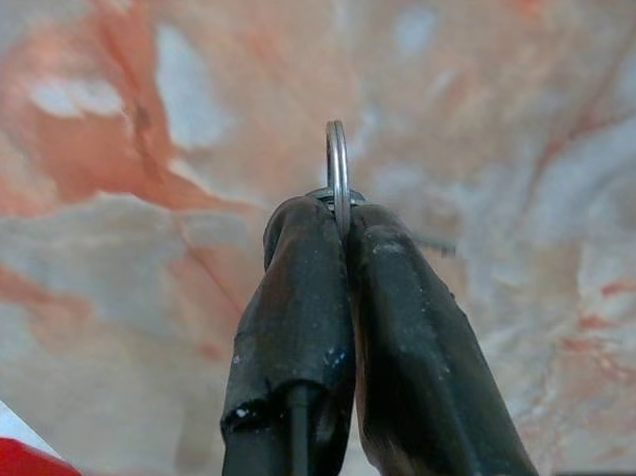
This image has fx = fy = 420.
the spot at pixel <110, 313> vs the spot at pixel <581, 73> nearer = The spot at pixel <581, 73>.
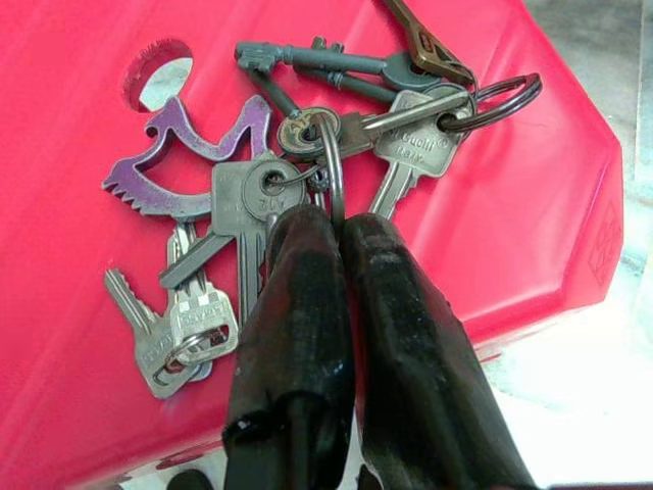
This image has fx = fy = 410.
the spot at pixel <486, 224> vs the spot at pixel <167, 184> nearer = The spot at pixel <486, 224>.
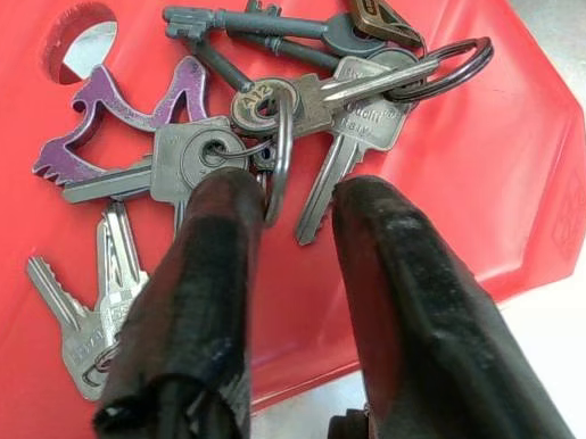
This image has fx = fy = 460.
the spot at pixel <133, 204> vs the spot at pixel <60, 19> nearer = The spot at pixel <133, 204>.
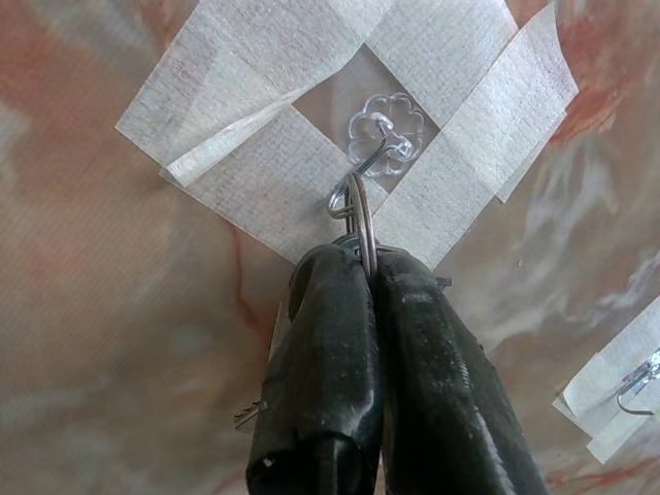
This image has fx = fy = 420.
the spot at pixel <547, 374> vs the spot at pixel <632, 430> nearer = The spot at pixel <547, 374>.
